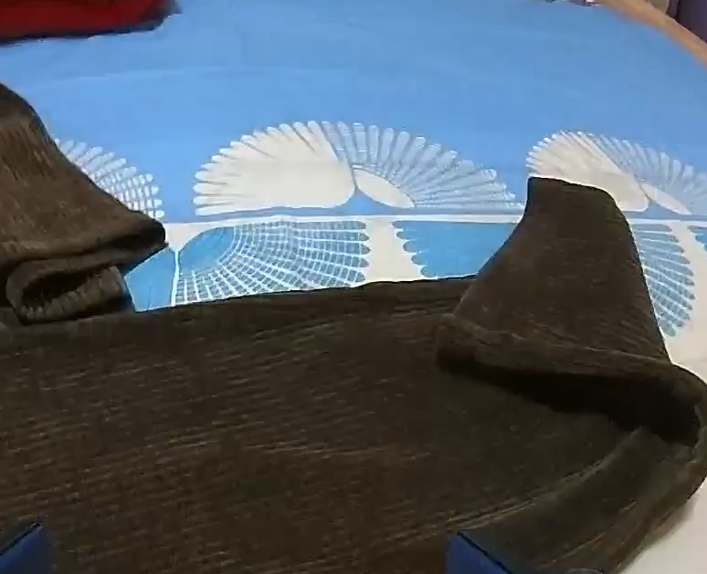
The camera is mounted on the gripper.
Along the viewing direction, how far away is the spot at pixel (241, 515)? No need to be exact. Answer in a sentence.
The spot at pixel (241, 515) lies at roughly 319 mm from the camera.
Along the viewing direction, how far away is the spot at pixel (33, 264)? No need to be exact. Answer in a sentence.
The spot at pixel (33, 264) lies at roughly 411 mm from the camera.
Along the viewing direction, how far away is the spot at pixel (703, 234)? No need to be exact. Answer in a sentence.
The spot at pixel (703, 234) lies at roughly 642 mm from the camera.
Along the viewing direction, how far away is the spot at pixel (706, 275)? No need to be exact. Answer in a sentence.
The spot at pixel (706, 275) lies at roughly 590 mm from the camera.
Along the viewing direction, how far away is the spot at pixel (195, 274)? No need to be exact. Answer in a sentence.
The spot at pixel (195, 274) lies at roughly 494 mm from the camera.
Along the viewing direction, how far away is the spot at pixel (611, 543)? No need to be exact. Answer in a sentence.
The spot at pixel (611, 543) lies at roughly 350 mm from the camera.
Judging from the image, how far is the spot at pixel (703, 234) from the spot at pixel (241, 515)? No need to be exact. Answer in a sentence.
Measured point to point, the spot at pixel (703, 234) and the spot at pixel (241, 515) are 552 mm apart.
